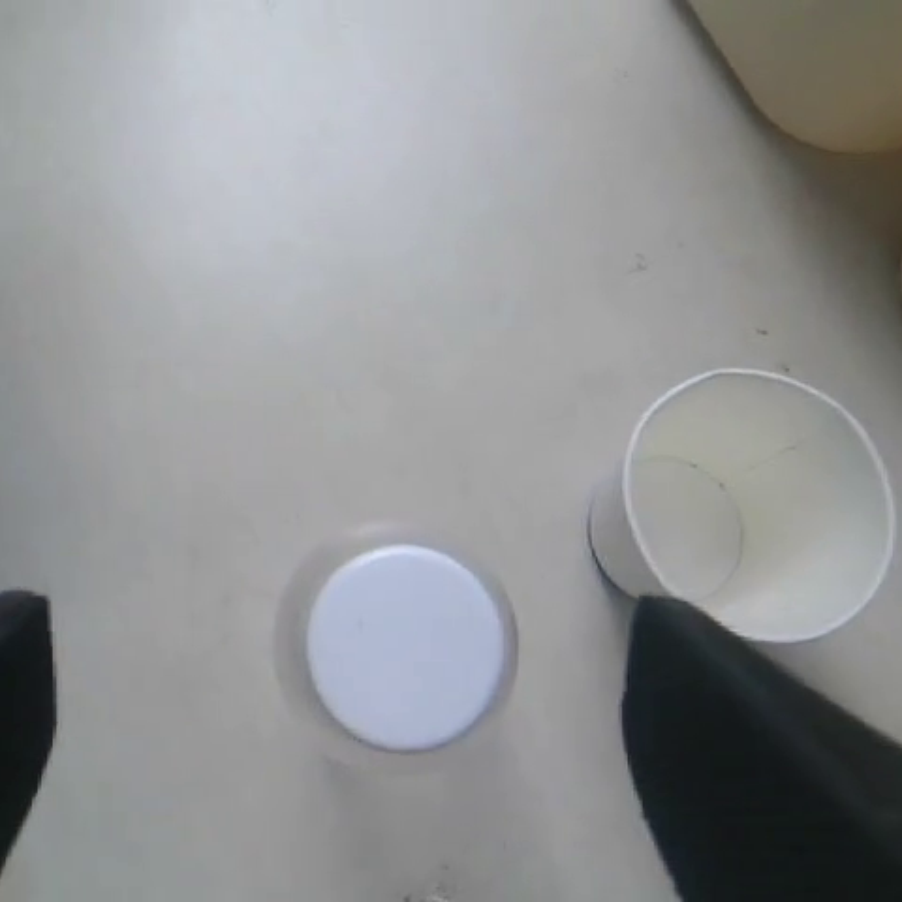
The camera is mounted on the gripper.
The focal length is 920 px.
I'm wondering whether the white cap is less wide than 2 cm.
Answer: No.
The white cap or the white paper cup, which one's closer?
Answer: The white cap.
